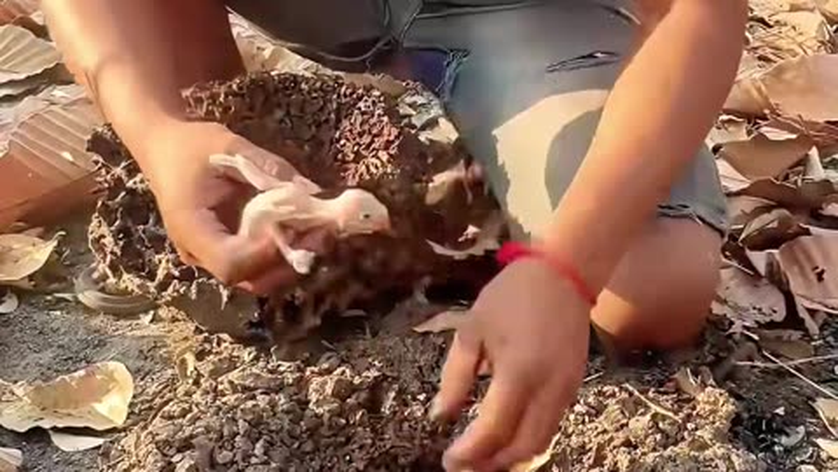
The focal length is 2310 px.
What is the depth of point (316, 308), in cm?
160.9
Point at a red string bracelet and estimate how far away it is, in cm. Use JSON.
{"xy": [552, 261], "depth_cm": 135.7}
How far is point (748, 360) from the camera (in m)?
1.612
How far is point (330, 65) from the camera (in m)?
1.810
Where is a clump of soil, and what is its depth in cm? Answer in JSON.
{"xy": [336, 161], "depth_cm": 161.5}
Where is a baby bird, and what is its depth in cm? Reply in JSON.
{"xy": [302, 212], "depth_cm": 140.5}
